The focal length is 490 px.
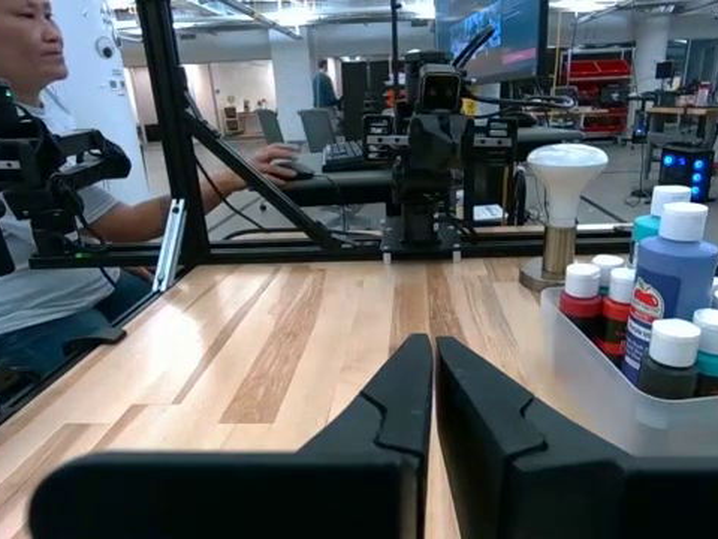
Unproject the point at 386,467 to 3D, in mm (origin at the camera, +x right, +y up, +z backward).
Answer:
(2, -15, -36)

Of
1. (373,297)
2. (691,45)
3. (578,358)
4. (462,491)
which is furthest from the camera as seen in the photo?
(691,45)

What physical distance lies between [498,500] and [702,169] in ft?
15.654

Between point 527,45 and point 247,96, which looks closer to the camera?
point 527,45

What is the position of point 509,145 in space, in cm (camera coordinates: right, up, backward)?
(18.1, 14.8, -57.7)

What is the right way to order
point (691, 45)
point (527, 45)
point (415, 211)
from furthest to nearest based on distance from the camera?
1. point (691, 45)
2. point (527, 45)
3. point (415, 211)

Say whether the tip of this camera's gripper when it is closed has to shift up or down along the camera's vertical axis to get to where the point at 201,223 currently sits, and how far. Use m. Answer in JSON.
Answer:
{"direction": "up", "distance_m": 0.090}

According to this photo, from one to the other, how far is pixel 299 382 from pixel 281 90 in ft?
14.247

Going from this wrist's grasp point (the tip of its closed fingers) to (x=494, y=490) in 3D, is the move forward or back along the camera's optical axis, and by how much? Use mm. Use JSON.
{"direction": "back", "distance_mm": 44}

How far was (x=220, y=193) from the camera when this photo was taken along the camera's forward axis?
0.809 meters

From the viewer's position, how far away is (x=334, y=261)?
0.769m

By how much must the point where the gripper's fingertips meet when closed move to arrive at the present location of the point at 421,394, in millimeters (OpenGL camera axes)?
(-8, 0, 33)

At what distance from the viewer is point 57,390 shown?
1.527 feet

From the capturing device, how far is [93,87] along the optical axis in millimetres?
3024

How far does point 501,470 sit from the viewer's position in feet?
0.200

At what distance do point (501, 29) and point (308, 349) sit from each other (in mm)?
848

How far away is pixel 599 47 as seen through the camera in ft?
14.117

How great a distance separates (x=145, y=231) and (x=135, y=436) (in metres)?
0.542

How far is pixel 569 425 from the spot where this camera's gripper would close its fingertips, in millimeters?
45

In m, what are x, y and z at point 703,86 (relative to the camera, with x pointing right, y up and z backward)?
(2.874, 1.528, -3.871)

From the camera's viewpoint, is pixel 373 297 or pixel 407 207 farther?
pixel 407 207

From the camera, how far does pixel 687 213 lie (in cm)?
31.2

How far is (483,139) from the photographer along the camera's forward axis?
574 millimetres

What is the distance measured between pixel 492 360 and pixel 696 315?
0.188 metres

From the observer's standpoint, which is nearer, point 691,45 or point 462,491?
point 462,491

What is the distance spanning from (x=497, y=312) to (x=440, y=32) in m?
1.020

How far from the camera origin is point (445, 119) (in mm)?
554
